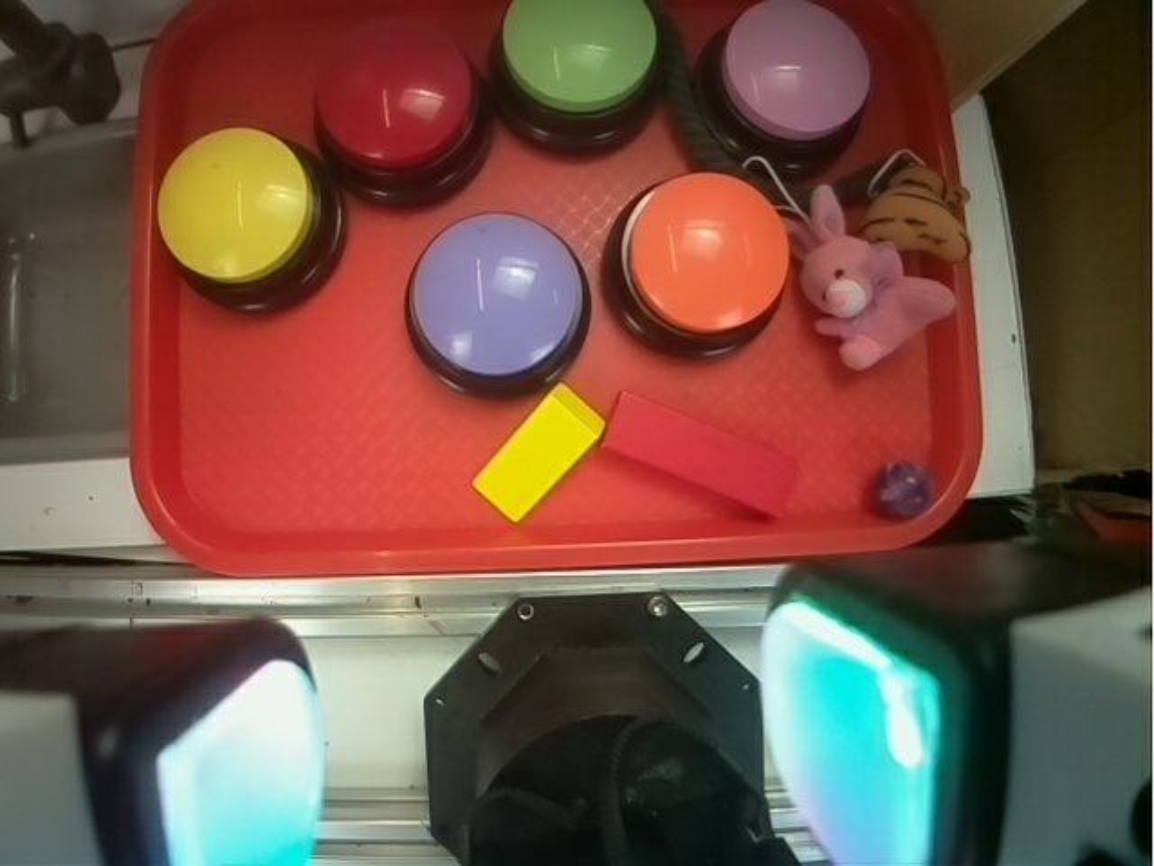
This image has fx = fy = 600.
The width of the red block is 2.7 cm.
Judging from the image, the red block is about 9.1 cm long.
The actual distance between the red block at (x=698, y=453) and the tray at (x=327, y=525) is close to 17.9 cm.
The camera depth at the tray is 28.3 cm.
